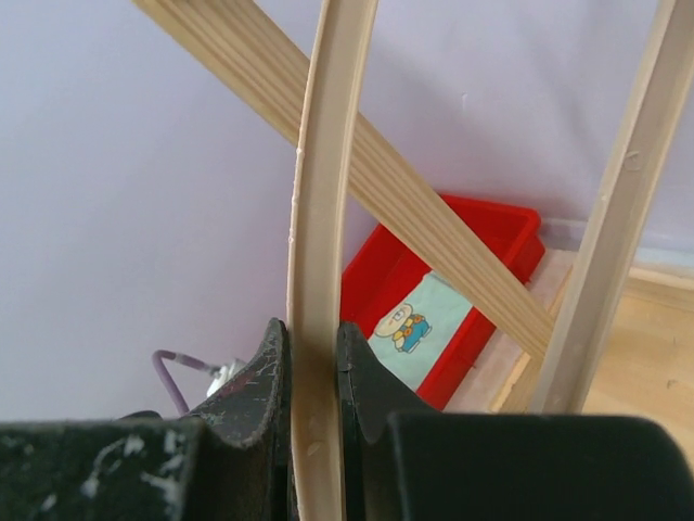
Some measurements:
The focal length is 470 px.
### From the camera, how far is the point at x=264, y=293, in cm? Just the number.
77.1

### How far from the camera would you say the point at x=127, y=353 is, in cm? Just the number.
65.9

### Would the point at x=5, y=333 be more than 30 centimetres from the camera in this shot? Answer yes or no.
Yes.

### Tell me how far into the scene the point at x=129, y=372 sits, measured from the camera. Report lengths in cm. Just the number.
66.6

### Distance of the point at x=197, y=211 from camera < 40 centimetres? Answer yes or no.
No.

